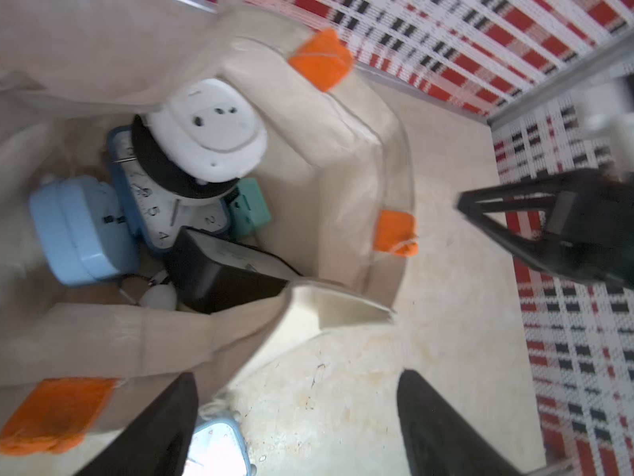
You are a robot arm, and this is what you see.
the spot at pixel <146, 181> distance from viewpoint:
0.300 m
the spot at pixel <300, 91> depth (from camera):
0.224 m
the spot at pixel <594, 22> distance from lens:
0.527 m
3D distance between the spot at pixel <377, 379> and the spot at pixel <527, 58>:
0.685 m
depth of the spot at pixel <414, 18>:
0.514 m
